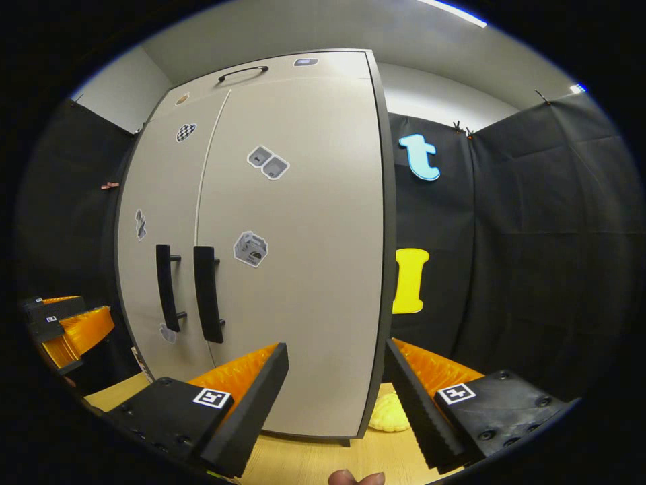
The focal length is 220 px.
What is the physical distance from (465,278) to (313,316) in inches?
36.83

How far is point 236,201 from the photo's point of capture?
27.9cm

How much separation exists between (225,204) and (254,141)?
4.53 inches

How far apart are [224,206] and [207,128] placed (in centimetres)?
18.5

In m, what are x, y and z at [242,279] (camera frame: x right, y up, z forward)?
(-0.110, -0.056, 0.276)

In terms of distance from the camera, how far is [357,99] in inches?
10.77

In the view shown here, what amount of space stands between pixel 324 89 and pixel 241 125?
0.154 m

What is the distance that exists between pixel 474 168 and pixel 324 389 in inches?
49.05

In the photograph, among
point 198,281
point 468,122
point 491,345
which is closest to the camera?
point 198,281

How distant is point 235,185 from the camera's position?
0.917 feet

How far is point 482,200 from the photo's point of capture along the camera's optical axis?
832 millimetres

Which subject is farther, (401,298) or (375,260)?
(401,298)

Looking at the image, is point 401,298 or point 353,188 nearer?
point 353,188

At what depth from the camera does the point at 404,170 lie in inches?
35.23

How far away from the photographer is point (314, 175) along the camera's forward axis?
0.897 feet

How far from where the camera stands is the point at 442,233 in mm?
886

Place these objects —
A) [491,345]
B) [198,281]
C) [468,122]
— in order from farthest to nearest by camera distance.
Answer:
[468,122]
[491,345]
[198,281]

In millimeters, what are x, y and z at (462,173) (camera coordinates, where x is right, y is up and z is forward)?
(716, 411, 896)

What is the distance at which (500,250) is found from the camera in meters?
0.706

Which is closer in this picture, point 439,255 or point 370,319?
point 370,319

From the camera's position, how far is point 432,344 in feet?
2.838

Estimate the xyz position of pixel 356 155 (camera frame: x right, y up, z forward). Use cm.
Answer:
(4.4, 13.5, 27.1)

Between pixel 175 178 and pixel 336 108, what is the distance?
0.295 meters
